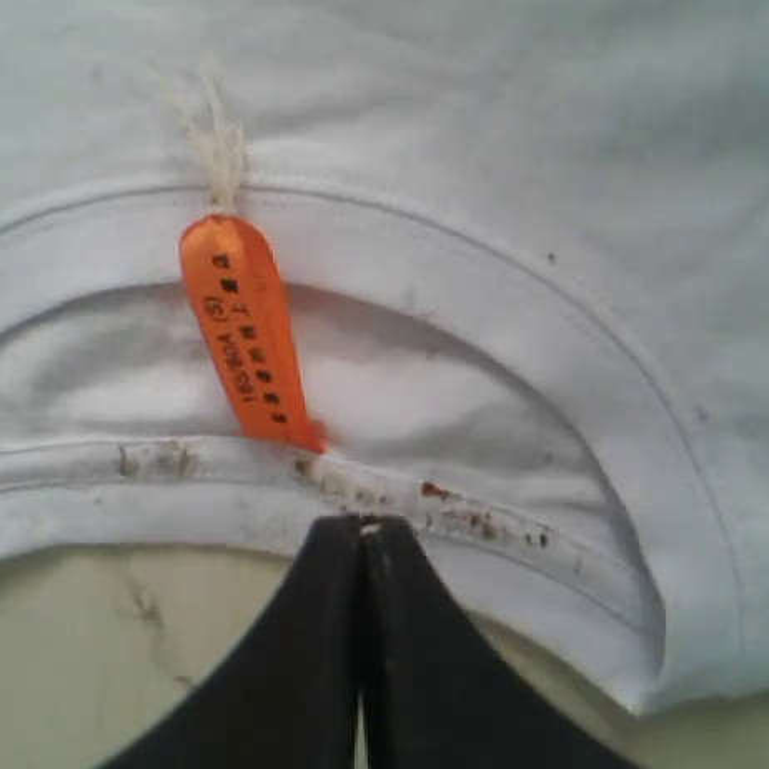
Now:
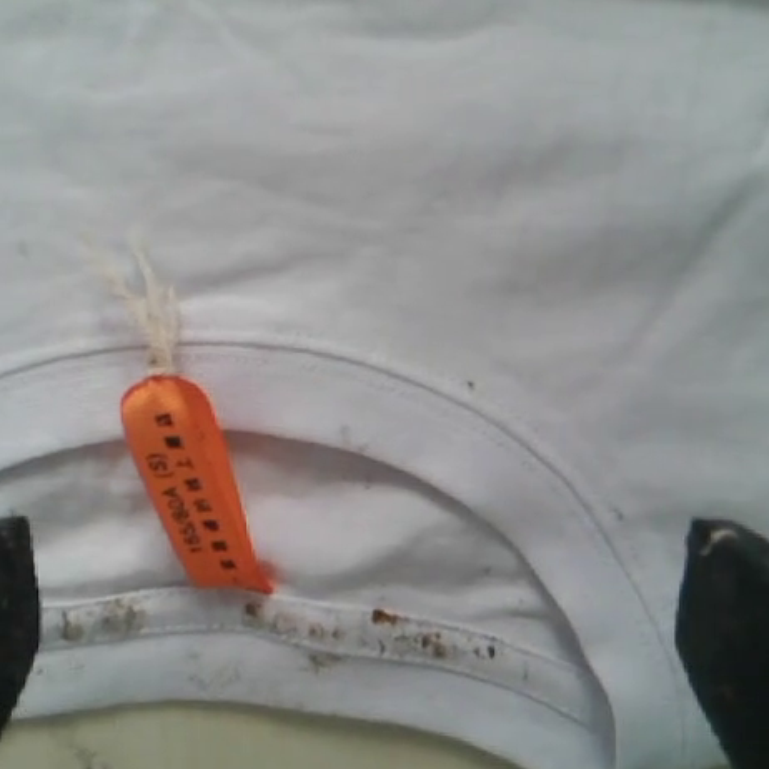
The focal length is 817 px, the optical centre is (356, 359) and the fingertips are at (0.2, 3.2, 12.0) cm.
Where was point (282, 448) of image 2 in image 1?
[345, 308]
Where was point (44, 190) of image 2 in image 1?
[119, 13]
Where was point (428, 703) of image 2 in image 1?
[472, 582]
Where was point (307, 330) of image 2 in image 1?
[379, 183]
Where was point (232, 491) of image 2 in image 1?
[288, 345]
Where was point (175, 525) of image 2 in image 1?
[229, 372]
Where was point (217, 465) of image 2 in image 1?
[274, 316]
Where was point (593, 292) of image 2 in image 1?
[703, 164]
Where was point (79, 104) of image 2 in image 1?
out of view
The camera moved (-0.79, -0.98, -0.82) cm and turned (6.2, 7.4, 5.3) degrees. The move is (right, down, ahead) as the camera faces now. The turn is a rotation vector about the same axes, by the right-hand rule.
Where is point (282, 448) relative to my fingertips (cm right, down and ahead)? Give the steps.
Match in image 1: (345, 308)
Lens distortion: small
Without the rotation = (345, 308) rotated by (-6.2, -7.4, -5.3) degrees = (238, 403)
Parallax in y = 403 − 448 = -45 px
Pixels from centre = 403 − 359 = 44 px
Depth = (focal length × move down − pixels from centre × move ahead) / parallax = (817 × (-0.98) − 44 × (-0.82)) / (-45) = (-800.66 − (-36.08)) / (-45) = -764.58 / (-45) = 17.0 cm
Right of the camera = (x − centre x) × depth / focal length = (282 − 356) × 17.0 / 817 = -1.5 cm
Down from the camera = (y − centre y) × depth / focal length = (448 − 359) × 17.0 / 817 = 1.9 cm
From the fingertips = (right, down, depth) − fingertips = (-1.5, 1.9, 17.0) − (0.2, 3.2, 12.0) = (-1.7, -1.3, 5.0) cm
Between the fingers? no
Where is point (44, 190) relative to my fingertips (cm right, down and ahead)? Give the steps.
Match in image 1: (119, 13)
Lens distortion: small
Without the rotation = (119, 13) rotated by (-6.2, -7.4, -5.3) degrees = (-17, 127)
Parallax in y = 127 − 190 = -63 px
Pixels from centre = 127 − 359 = -232 px
Depth = (focal length × move down − pixels from centre × move ahead) / parallax = (817 × (-0.98) − (-232) × (-0.82)) / (-63) = (-800.66 − 190.24) / (-63) = -990.9 / (-63) = 15.7 cm
Right of the camera = (x − centre x) × depth / focal length = (44 − 356) × 15.7 / 817 = -6.0 cm
Down from the camera = (y − centre y) × depth / focal length = (190 − 359) × 15.7 / 817 = -3.2 cm
From the fingertips = (right, down, depth) − fingertips = (-6.0, -3.2, 15.7) − (0.2, 3.2, 12.0) = (-6.2, -6.4, 3.7) cm
Between the fingers? no
